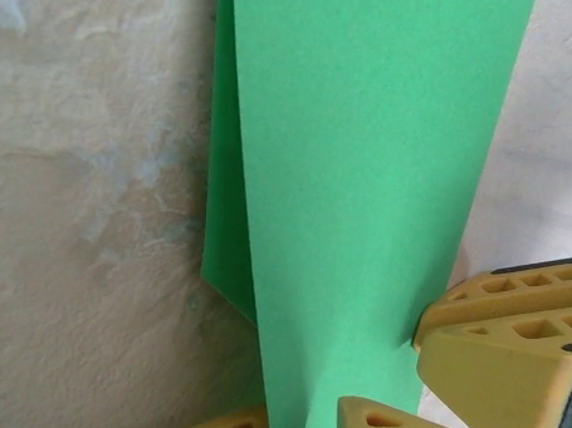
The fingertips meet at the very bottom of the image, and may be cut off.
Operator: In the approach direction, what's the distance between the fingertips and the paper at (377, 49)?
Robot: 2.6 cm.
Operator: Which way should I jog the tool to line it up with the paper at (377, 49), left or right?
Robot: Right.
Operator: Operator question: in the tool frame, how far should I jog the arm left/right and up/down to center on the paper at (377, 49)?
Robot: 1.3 cm to the right; 6.4 cm up.
